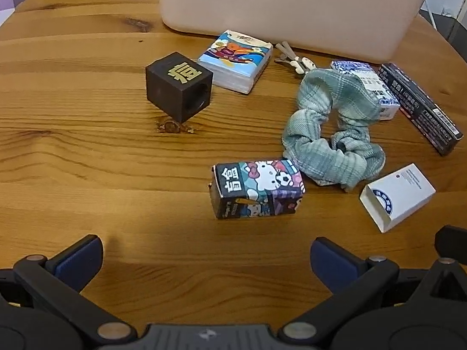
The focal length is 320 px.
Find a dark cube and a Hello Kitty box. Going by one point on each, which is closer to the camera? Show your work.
Dark cube: at (179, 90), depth ≈ 20.9 cm
Hello Kitty box: at (257, 189), depth ≈ 17.4 cm
Compare the depths: 17.4 < 20.9
Closer: Hello Kitty box
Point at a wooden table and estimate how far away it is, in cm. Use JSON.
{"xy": [37, 148], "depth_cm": 20.6}
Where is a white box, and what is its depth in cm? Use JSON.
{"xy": [398, 196], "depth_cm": 19.0}
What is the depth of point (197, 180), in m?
0.203
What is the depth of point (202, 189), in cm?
19.9
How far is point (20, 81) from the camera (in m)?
0.251
